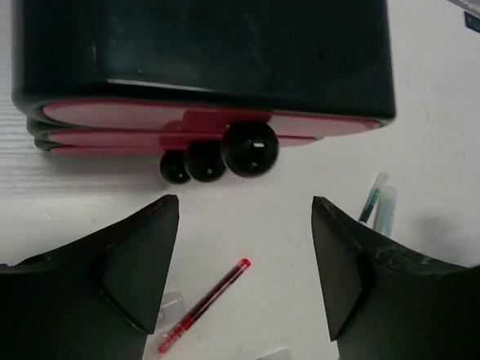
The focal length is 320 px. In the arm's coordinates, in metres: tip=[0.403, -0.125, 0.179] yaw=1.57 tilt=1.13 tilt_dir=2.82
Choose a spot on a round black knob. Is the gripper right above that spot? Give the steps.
Round black knob: pixel (249, 143)
Spot straight below the gripper: (148, 209)
Gap right in the image: about 0.004 m
Gap up in the image: about 0.029 m
Image right, in the arm's axes = (cos(yaw), sin(yaw)) = (cos(1.57), sin(1.57)) = (0.001, 1.000)
Image up, in the arm's axes = (-sin(yaw), cos(yaw)) = (-1.000, 0.001)
Move = gap right * image right + gap up * image up = 0.004 * (0.001, 1.000) + 0.029 * (-1.000, 0.001) = (-0.029, 0.004) m
New position = tip + move = (0.403, -0.125) + (-0.029, 0.004) = (0.374, -0.121) m
Distance to move = sqrt((-0.029)^2 + 0.004^2) = 0.029 m
Lined up (within 0.02 m)? 0.029 >= 0.02, so no
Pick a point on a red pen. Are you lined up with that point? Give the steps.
Red pen: pixel (198, 310)
Spot straight below the gripper: (148, 209)
Gap right in the image: about 0.051 m
Gap up in the image: about -0.093 m
Image right, in the arm's axes = (cos(yaw), sin(yaw)) = (cos(1.57), sin(1.57)) = (0.001, 1.000)
Image up, in the arm's axes = (-sin(yaw), cos(yaw)) = (-1.000, 0.001)
Move = gap right * image right + gap up * image up = 0.051 * (0.001, 1.000) + (-0.093) * (-1.000, 0.001) = (0.093, 0.051) m
New position = tip + move = (0.403, -0.125) + (0.093, 0.051) = (0.496, -0.074) m
Distance to move = sqrt(0.093^2 + 0.051^2) = 0.106 m
Lined up (within 0.02 m)? 0.106 >= 0.02, so no
